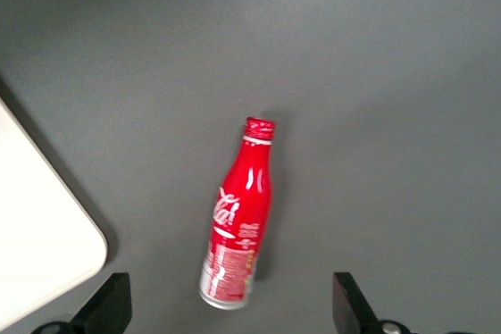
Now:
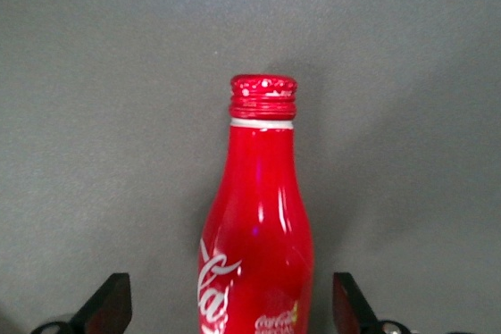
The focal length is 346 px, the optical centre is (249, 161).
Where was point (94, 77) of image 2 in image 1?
[175, 100]
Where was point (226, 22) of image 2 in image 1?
[247, 85]
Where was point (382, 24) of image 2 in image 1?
[324, 99]
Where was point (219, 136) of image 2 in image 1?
[234, 141]
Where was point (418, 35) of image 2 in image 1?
[340, 107]
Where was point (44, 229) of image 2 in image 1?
[133, 174]
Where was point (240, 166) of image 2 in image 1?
[245, 159]
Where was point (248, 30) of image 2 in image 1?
[257, 91]
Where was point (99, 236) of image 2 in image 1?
[162, 182]
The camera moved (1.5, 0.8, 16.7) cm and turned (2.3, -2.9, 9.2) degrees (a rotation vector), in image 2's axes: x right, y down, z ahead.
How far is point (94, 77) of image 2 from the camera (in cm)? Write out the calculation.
Same point in image 1: (175, 100)
Lens distortion: small
With the camera's turn undone = (175, 100) rotated by (-2.3, 2.9, -9.2) degrees = (186, 126)
Disparity in x = 186 − 94 = 92 px
Pixels from centre = 186 − 249 = -63 px
Depth = (focal length × move right − pixels from centre × move ahead) ÷ disparity = (346 × 1.5 − (-63) × 16.7) ÷ 92 = (519 − (-1052.1)) ÷ 92 = 1571.1 ÷ 92 = 17.1 cm
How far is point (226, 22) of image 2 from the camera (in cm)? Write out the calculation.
Same point in image 1: (247, 85)
Lens distortion: small
With the camera's turn undone = (247, 85) rotated by (-2.3, 2.9, -9.2) degrees = (253, 99)
Disparity in y = 99 − 22 = 77 px
Pixels from centre = 99 − 161 = -62 px
Depth = (focal length × move down − pixels from centre × move ahead) ÷ disparity = (346 × 0.8 − (-62) × 16.7) ÷ 77 = (276.8 − (-1035.4)) ÷ 77 = 1312.2 ÷ 77 = 17.0 cm
